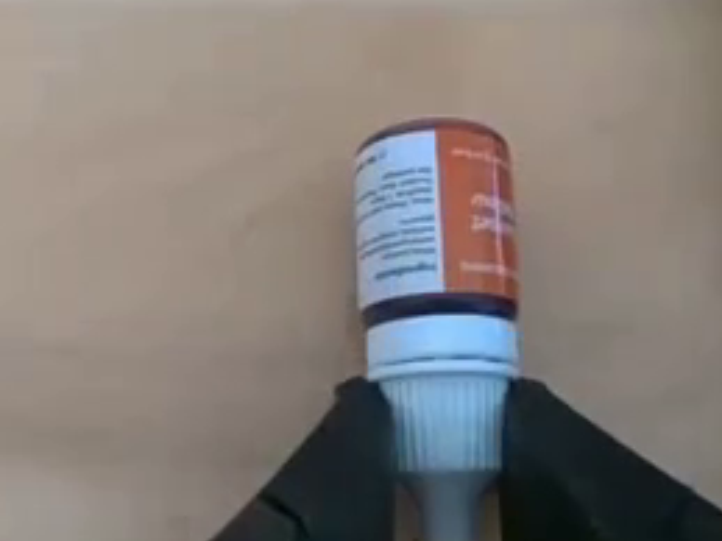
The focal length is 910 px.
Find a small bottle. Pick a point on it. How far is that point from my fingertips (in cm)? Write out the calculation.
Where the fingertips would meet: pixel (436, 419), depth ≈ 10.9 cm
Small bottle: pixel (436, 163), depth ≈ 10.4 cm
Forward = object depth - fingertip depth = 10.4 - 10.9 = -0.5 cm
Right of the fingertips ≈ -0.1 cm
Down from the fingertips ≈ -3.0 cm
Distance = √(forward² + right² + down²) = √((-0.5)² + (-0.1)² + (-3.0)²) = 3.0 cm
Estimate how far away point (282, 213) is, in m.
0.122
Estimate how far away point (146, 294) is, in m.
0.117
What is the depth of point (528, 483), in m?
0.086
